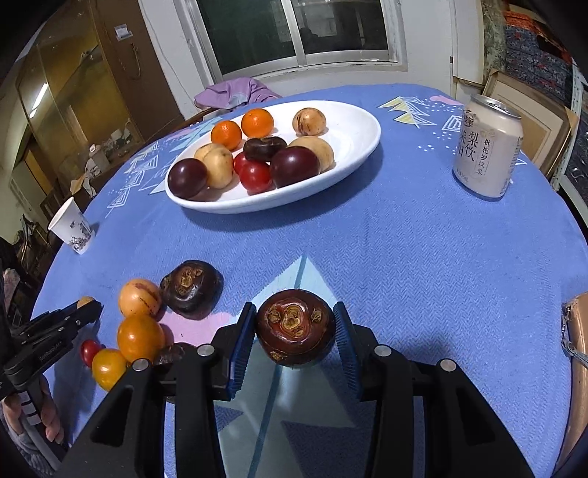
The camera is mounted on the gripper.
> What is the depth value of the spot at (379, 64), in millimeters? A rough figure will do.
881 millimetres
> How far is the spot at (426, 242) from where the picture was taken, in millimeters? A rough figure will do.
148 millimetres
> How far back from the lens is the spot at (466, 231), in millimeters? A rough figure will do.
144 millimetres
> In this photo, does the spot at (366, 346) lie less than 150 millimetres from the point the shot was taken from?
Yes
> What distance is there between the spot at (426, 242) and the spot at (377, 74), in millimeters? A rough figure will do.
1260 millimetres
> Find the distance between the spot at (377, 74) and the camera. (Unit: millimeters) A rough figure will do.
895 millimetres
